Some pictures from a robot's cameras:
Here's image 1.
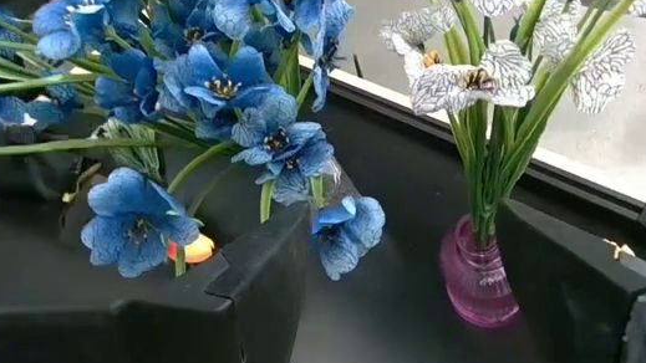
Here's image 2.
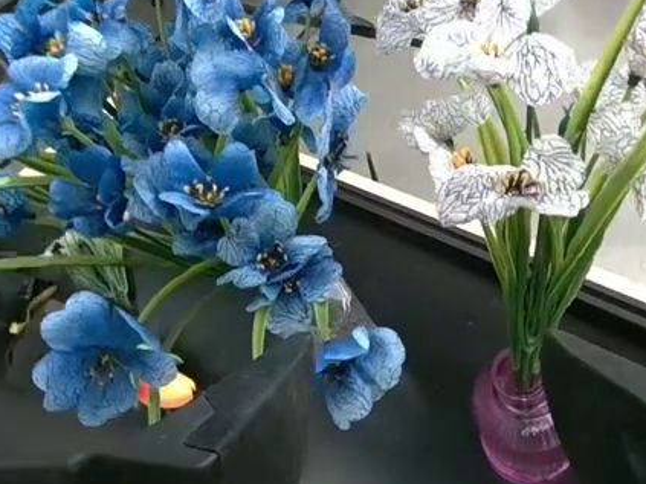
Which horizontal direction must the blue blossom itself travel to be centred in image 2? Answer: Right
